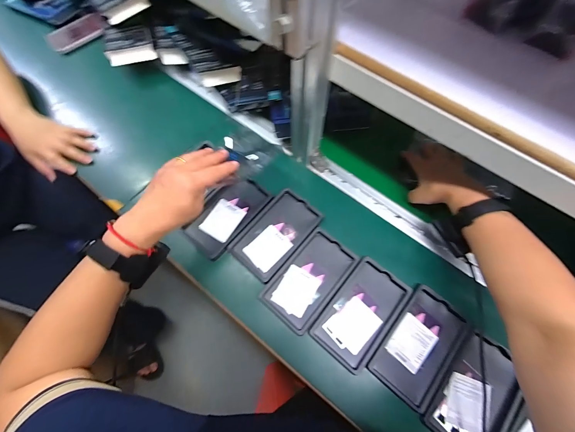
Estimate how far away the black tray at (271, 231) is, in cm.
47.4
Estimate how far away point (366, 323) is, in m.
0.41
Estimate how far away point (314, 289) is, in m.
0.44
